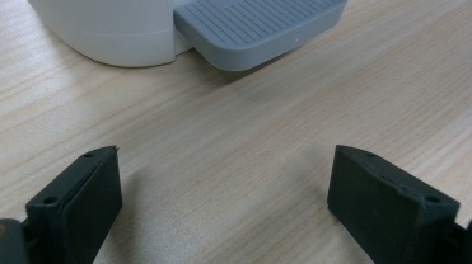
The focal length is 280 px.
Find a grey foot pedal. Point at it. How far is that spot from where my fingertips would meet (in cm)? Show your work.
Where the fingertips would meet: pixel (227, 160), depth ≈ 11.4 cm
Grey foot pedal: pixel (243, 26), depth ≈ 10.8 cm
Forward = object depth − fingertip depth = 10.8 − 11.4 = -0.6 cm
Right of the fingertips ≈ 0.6 cm
Down from the fingertips ≈ -5.3 cm
Straight-line distance = √(forward² + right² + down²) = √((-0.6)² + 0.6² + (-5.3)²) = 5.4 cm
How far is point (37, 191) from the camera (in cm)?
10.8
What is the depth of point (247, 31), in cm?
10.7
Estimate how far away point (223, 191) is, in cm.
10.9
